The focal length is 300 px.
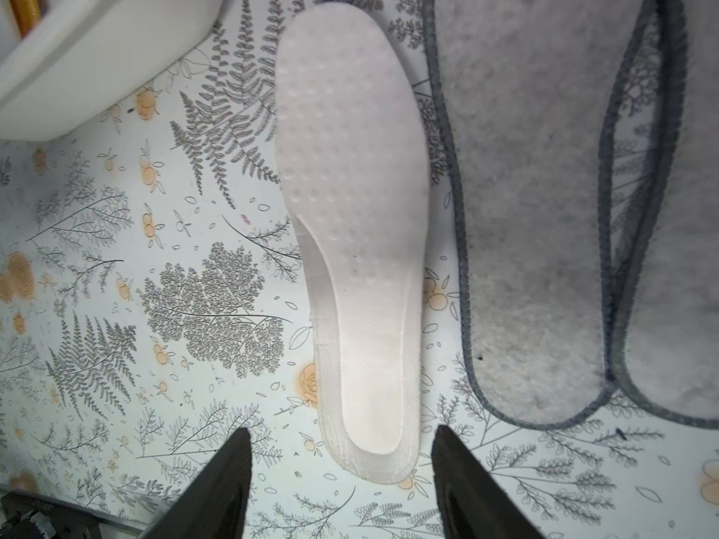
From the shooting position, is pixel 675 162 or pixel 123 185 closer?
pixel 675 162

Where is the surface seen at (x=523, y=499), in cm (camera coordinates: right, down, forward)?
(8.5, 11.3, 16.4)

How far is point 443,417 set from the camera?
0.169 m

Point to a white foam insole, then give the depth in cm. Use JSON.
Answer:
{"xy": [351, 186], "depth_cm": 16.4}

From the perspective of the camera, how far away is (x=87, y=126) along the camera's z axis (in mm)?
219

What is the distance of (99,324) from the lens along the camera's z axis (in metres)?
0.251

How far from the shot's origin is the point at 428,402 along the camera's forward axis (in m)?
0.171

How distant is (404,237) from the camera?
160mm

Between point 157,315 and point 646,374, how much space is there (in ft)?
0.975

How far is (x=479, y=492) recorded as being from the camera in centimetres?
7.1

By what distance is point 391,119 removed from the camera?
6.03 inches

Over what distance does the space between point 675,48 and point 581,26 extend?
0.105 feet

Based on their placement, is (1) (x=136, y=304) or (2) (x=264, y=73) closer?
(2) (x=264, y=73)

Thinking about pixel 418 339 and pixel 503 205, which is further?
pixel 418 339

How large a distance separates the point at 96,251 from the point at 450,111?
0.285m

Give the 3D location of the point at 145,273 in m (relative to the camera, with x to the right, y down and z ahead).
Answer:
(-0.168, 0.003, 0.224)

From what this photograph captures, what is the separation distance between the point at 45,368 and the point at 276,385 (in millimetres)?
285

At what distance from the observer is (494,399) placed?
0.160m
